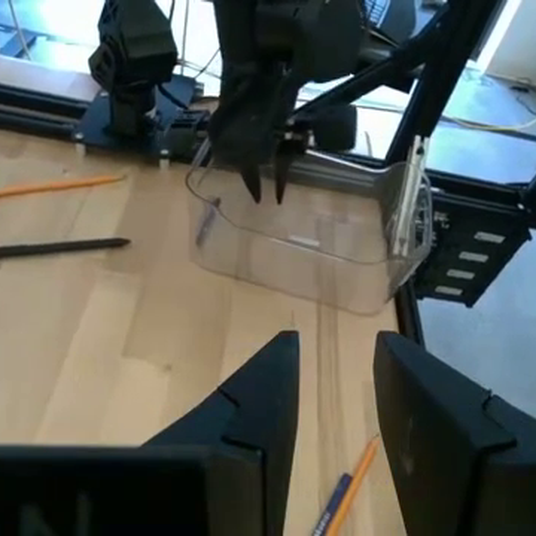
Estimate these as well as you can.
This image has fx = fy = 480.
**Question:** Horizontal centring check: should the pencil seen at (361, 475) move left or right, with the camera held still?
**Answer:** left

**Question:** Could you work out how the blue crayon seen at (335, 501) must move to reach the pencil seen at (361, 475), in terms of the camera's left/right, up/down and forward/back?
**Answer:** right by 0.9 inches, up by 0.6 inches, forward by 0.7 inches

